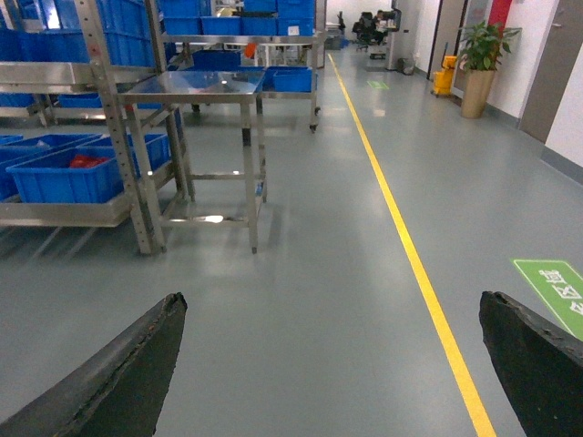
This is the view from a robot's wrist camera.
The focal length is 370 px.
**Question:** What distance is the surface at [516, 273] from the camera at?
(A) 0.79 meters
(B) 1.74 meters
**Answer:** B

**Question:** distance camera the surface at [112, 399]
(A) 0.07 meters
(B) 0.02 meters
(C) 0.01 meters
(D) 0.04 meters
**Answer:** A

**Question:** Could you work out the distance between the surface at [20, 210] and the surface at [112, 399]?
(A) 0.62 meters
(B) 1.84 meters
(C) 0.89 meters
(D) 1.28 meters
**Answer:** B

